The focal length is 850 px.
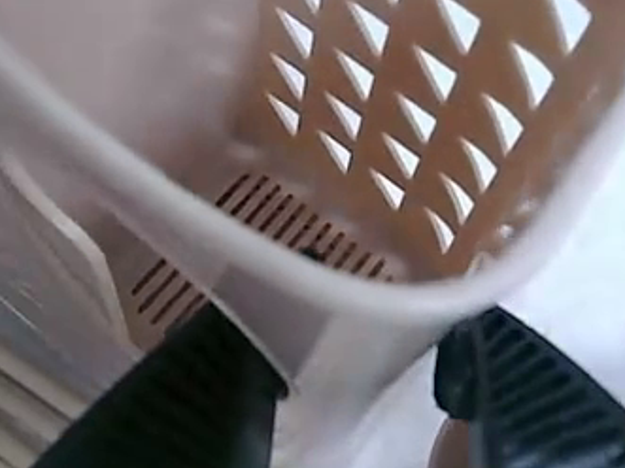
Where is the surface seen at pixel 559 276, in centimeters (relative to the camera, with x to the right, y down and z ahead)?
(7.2, 1.3, 24.5)

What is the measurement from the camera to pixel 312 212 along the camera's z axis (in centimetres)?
23.9

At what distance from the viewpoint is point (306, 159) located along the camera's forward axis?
232 millimetres

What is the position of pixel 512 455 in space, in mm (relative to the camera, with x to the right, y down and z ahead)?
(22, 24, 94)

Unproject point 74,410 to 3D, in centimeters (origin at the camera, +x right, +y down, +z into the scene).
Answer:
(-5.7, 4.2, 21.9)

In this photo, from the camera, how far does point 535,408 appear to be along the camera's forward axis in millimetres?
102

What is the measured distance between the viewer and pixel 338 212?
23.9 cm

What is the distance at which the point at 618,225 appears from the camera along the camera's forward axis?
255mm

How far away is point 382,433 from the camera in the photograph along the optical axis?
0.221m

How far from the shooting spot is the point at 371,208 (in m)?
0.230

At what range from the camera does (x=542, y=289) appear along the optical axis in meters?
0.242

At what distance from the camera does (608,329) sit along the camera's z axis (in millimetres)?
239
